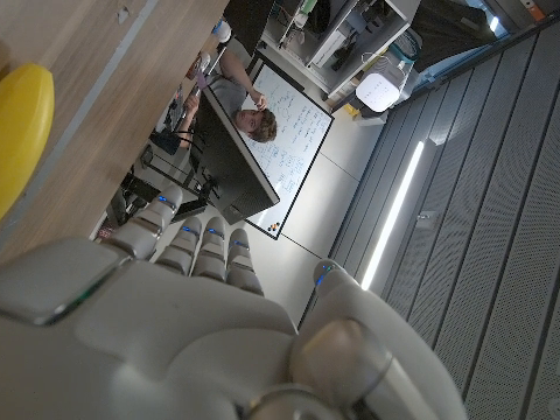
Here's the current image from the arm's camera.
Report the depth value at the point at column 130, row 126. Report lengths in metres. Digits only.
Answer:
0.40
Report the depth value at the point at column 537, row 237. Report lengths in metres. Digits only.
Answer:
1.29
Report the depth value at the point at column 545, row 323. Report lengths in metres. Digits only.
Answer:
1.12
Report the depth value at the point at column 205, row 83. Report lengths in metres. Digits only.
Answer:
0.76
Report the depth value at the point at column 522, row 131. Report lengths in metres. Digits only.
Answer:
1.59
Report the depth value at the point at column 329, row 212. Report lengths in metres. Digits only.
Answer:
2.70
